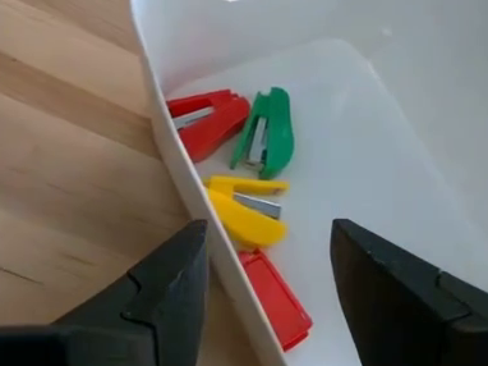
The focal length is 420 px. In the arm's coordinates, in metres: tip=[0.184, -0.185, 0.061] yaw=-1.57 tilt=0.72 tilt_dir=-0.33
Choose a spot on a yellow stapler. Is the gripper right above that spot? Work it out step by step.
Yellow stapler: at (249, 214)
Where the gripper would land: (212, 259)
Gap right in the picture ~ 0.010 m
Gap up in the picture ~ 0.017 m
Picture right, in the arm's axes = (cos(yaw), sin(yaw)) = (cos(-1.57), sin(-1.57)) = (0.001, -1.000)
Picture up, in the arm's axes = (-sin(yaw), cos(yaw)) = (1.000, 0.001)
Move = gap right * picture right + gap up * picture up = 0.010 * (0.001, -1.000) + 0.017 * (1.000, 0.001) = (0.017, -0.010) m
Goal = tip + move = (0.184, -0.185) + (0.017, -0.010) = (0.201, -0.195) m
Length of the move = sqrt(0.017**2 + (-0.010)**2) = 0.01972 m
Lined up (within 0.02 m)? 0.01972 < 0.02, so yes
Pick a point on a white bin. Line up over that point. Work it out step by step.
White bin: at (465, 150)
Where the gripper would land: (212, 259)
Gap right in the picture ~ 0.116 m
Gap up in the picture ~ 0.052 m
Picture right, in the arm's axes = (cos(yaw), sin(yaw)) = (cos(-1.57), sin(-1.57)) = (0.001, -1.000)
Picture up, in the arm's axes = (-sin(yaw), cos(yaw)) = (1.000, 0.001)
Move = gap right * picture right + gap up * picture up = 0.116 * (0.001, -1.000) + 0.052 * (1.000, 0.001) = (0.052, -0.116) m
Goal = tip + move = (0.184, -0.185) + (0.052, -0.116) = (0.236, -0.301) m
Length of the move = sqrt(0.052**2 + (-0.116)**2) = 0.127 m
Lined up to begin with (within 0.02 m)? 0.127 >= 0.02, so no
